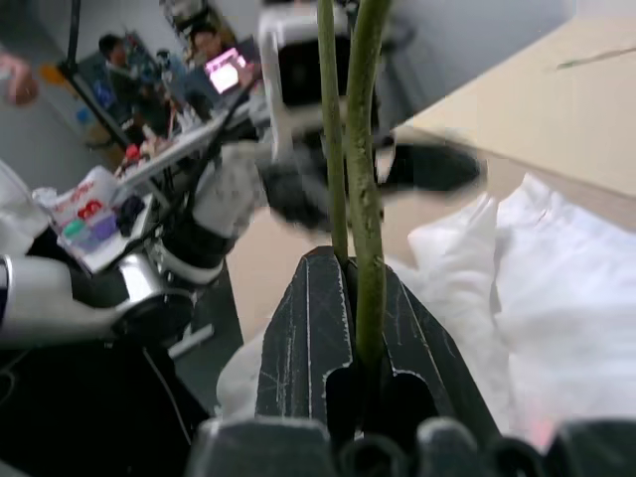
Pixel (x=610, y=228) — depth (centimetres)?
About 31.5 centimetres from the camera.
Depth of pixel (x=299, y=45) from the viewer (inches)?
Around 8.0 inches.
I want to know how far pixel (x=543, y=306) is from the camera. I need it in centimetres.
Its depth is about 28.7 centimetres.
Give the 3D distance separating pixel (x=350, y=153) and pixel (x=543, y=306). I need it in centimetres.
The distance is about 28.3 centimetres.
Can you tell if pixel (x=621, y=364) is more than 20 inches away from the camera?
nope
